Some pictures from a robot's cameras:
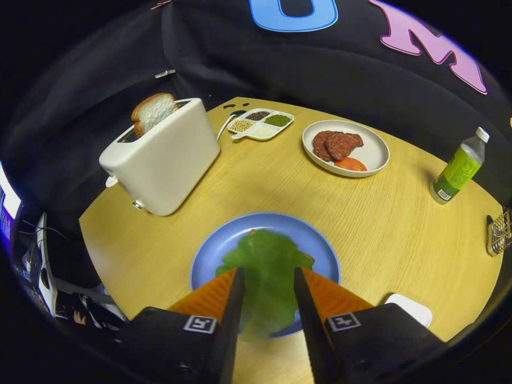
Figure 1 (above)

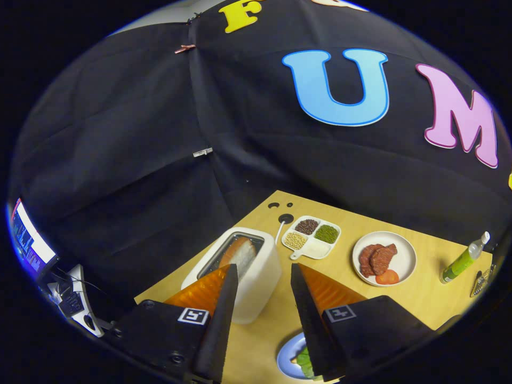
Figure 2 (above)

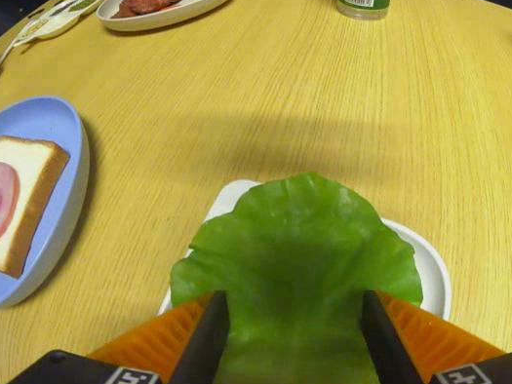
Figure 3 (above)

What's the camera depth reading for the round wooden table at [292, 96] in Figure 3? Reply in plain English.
Maybe 0.242 meters.
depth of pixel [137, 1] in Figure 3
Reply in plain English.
0.335 meters, roughly.
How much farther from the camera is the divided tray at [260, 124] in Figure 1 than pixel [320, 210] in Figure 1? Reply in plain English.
It's 0.179 meters deeper.
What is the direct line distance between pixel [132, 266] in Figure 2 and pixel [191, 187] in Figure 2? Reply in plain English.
Roughly 0.594 meters.
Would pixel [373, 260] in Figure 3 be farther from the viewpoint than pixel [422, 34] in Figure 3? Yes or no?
No
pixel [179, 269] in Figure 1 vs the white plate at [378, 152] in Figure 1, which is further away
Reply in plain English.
the white plate at [378, 152] in Figure 1
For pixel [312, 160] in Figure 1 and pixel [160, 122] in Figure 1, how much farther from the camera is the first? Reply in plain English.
It's 0.121 meters deeper.
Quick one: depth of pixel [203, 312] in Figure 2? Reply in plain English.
0.066 meters.
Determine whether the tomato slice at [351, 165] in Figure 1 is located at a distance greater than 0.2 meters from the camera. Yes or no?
Yes
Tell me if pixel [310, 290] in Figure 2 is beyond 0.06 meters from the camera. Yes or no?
Yes
